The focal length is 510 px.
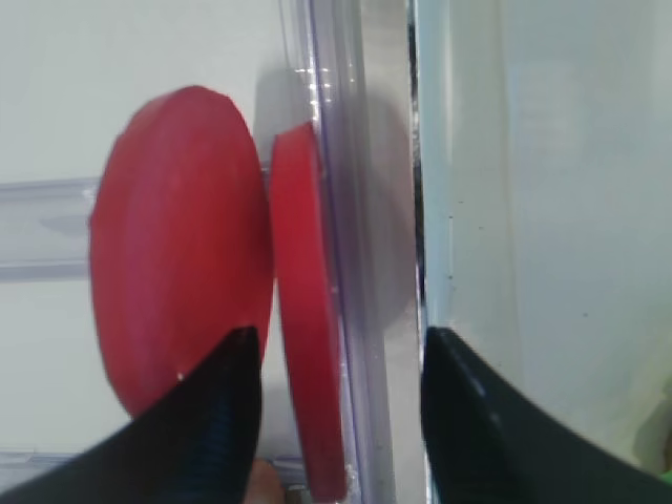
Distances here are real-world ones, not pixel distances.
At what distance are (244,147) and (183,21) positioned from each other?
0.180 ft

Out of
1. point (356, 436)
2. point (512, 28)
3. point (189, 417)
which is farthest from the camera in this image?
point (356, 436)

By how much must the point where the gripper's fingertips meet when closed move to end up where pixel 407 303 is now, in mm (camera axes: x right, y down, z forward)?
(23, -2, 55)

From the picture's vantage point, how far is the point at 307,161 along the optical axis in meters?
0.10

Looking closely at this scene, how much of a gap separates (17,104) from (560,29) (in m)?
0.17

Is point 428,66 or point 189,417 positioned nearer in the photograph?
point 189,417

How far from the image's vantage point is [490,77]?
5.93 inches

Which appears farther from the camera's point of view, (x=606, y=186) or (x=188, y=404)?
(x=606, y=186)

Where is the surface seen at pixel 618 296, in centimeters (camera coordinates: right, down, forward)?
(8.9, 2.2, 16.5)

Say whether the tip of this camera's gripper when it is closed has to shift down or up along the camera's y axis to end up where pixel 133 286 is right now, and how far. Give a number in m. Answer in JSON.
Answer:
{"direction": "up", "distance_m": 0.019}

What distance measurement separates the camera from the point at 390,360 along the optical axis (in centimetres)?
18.4

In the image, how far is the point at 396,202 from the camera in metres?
0.17

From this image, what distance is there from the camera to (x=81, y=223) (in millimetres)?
184

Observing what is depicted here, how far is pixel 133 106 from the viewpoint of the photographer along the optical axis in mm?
168

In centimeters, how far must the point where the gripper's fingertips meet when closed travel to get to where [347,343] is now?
6.6

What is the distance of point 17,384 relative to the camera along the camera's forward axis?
0.21 meters

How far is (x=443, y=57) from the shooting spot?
151 mm

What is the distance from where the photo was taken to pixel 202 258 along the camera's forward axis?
0.341ft

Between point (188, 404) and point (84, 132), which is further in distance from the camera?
point (84, 132)

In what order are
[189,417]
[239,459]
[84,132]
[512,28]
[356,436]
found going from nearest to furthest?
[189,417] < [239,459] < [512,28] < [84,132] < [356,436]

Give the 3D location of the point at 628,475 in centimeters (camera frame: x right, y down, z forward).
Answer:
(3.6, 3.0, 6.3)

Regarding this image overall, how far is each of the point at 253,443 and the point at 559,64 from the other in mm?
128

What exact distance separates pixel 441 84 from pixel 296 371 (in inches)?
4.00

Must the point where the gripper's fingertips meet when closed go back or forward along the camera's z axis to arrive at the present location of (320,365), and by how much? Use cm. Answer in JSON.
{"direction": "back", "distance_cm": 3.4}

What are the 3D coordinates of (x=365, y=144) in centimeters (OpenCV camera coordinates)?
(0.9, -2.7, 16.2)

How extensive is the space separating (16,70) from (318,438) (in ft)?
0.51

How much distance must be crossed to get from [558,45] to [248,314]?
0.11 metres
